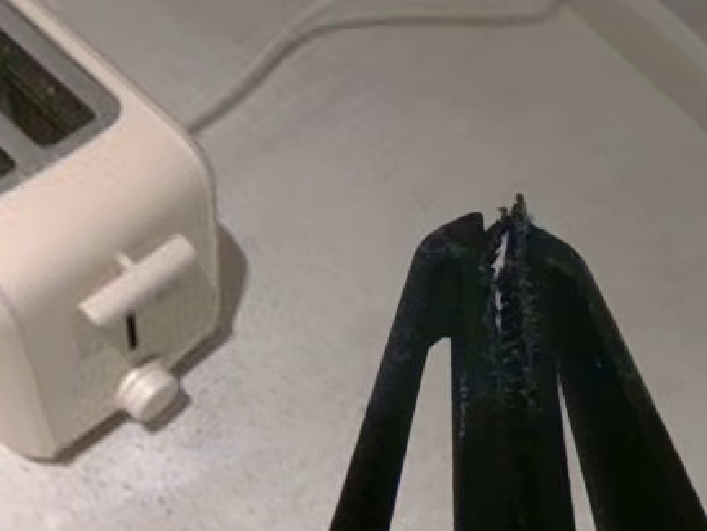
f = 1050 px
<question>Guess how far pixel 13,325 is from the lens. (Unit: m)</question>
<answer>0.42 m</answer>
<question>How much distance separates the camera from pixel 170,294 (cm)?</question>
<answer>49 cm</answer>
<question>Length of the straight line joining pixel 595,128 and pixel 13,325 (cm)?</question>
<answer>45 cm</answer>
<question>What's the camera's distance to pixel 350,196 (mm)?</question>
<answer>668 mm</answer>
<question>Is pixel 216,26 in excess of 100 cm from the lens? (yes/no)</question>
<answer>no</answer>
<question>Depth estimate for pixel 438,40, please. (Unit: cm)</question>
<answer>76 cm</answer>
